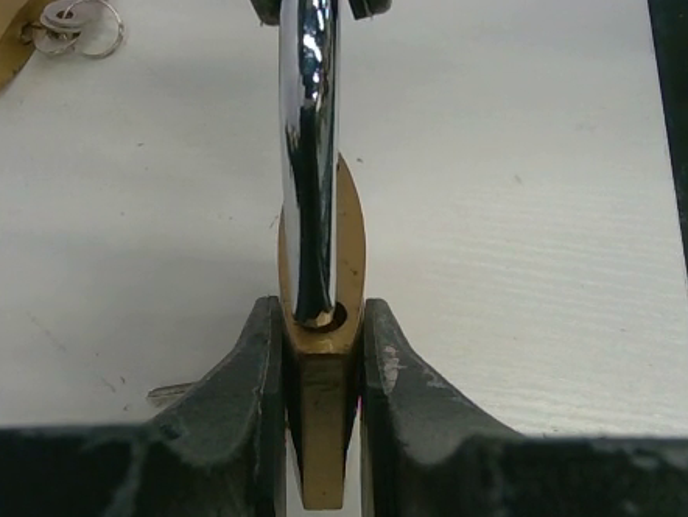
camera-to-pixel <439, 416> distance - 3.1 inches
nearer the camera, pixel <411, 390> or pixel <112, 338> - Pixel <411, 390>
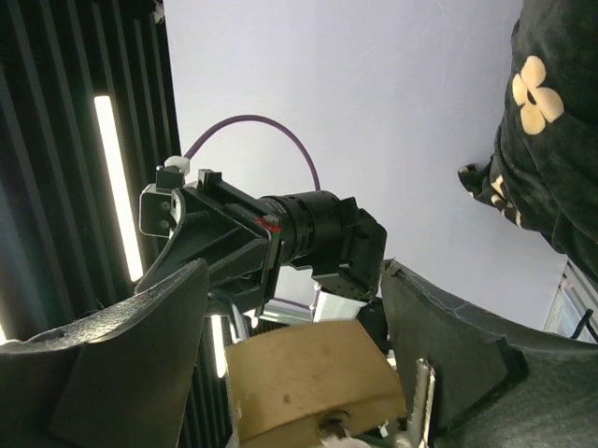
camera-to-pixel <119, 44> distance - 88.4 inches
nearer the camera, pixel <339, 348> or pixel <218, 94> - Pixel <339, 348>
